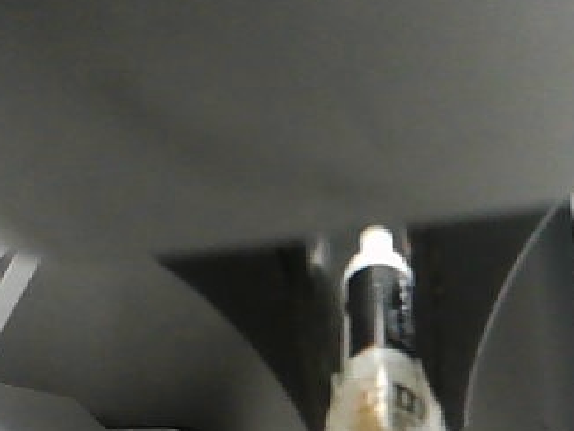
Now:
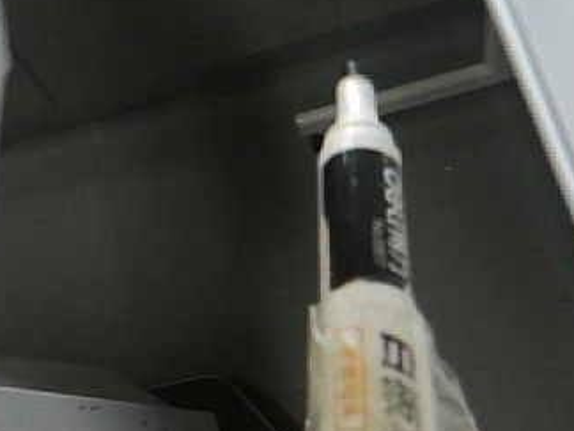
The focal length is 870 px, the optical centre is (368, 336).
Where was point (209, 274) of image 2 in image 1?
[201, 316]
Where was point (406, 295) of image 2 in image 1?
moved
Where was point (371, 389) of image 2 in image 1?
moved
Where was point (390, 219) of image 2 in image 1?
moved
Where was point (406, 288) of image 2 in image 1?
moved
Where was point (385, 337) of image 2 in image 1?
moved
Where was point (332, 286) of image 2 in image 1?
moved
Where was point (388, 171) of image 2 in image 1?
moved
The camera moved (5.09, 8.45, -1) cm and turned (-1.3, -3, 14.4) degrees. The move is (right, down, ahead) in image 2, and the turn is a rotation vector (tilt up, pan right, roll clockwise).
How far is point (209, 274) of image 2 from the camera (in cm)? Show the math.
In image 1: (201, 316)
Lens distortion: small
Corrected for the turn = (201, 316) rotated by (1.3, 3, -14.4) degrees = (245, 333)
Disparity in y = 333 − 274 = 59 px
Pixels from centre = 333 − 336 = -3 px
Depth = (focal length × move down − pixels from centre × move ahead) / disparity = (870 × 8.45 − (-3) × (-1)) / 59 = (7351.5 − 3) / 59 = 7348.5 / 59 = 124.6 cm
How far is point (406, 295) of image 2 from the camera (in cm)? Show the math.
In image 1: it moved, so can't triangulate
Depth by eye ≈ 13.6 cm
